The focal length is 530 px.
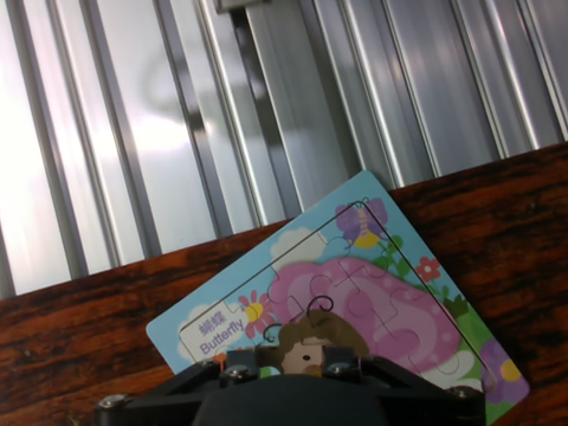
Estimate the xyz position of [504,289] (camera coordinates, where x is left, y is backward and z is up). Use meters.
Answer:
(-0.121, -0.292, -0.042)

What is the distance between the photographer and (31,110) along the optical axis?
11.91 inches

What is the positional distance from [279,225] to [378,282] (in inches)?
2.43

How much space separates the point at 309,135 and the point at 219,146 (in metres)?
0.051

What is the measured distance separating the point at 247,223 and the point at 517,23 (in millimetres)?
195

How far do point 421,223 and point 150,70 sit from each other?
0.175 metres

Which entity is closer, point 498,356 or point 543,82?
point 498,356

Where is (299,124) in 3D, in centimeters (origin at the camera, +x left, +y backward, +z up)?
(-0.9, -30.2, 5.0)

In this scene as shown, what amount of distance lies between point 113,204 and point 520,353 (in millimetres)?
237

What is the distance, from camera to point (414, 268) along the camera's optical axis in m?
0.288

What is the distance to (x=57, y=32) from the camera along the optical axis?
306mm

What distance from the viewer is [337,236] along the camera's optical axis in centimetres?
28.9

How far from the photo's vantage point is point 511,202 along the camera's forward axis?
29.6cm

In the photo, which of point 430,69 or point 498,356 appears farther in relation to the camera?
point 430,69

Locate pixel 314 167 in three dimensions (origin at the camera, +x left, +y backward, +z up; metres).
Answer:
(-0.017, -0.300, 0.026)

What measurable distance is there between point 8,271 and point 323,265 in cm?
17.0

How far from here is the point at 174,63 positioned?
30.5 centimetres

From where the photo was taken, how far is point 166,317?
28.6 cm

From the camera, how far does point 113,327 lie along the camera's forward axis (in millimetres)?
290

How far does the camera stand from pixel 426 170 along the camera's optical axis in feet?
0.982
